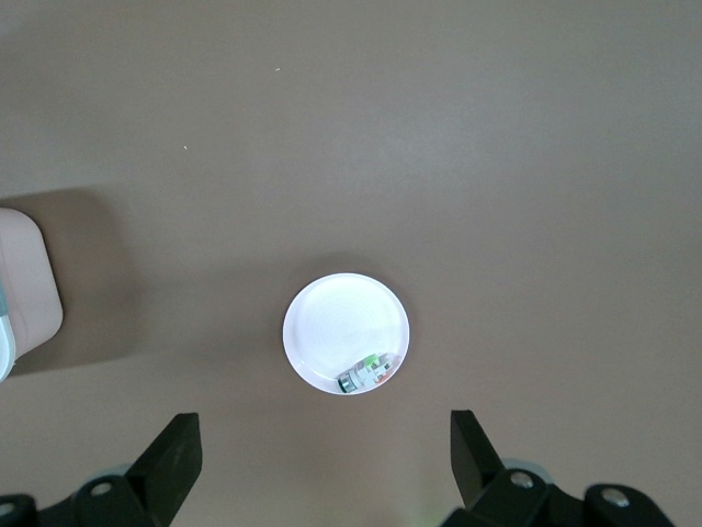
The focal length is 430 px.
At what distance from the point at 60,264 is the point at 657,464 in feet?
3.196

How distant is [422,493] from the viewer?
0.680 meters

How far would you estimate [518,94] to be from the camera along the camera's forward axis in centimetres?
58.6

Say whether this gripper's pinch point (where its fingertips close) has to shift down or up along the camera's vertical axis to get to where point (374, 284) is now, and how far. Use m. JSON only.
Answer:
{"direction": "up", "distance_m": 0.031}

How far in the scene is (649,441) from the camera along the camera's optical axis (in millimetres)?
671

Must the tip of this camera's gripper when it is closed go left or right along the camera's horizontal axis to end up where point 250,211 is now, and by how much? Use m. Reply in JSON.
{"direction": "left", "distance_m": 0.136}

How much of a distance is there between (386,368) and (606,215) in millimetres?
389

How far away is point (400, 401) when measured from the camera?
0.654 m

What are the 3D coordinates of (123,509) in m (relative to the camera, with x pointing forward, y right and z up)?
(0.094, -0.051, -0.055)

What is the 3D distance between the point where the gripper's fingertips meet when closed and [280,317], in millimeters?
478

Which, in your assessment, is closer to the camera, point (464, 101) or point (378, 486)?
point (464, 101)

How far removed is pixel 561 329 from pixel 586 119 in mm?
308

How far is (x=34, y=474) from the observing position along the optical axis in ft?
2.181

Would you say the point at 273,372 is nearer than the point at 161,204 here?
No

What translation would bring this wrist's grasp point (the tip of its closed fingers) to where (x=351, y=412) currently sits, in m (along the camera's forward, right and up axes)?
(0.492, 0.008, -0.168)

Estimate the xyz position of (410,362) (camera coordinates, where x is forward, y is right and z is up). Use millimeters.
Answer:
(645, 87, -148)

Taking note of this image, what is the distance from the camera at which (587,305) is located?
634 mm

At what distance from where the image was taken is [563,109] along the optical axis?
1.934ft

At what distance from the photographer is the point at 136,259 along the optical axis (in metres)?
0.615

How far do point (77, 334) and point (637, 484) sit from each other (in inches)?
35.91

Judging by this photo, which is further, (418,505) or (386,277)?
(418,505)

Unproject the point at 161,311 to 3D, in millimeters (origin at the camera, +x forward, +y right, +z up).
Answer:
(627, -284, -68)

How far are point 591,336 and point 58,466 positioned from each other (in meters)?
0.854

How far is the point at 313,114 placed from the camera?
587 millimetres

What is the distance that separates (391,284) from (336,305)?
0.283 feet
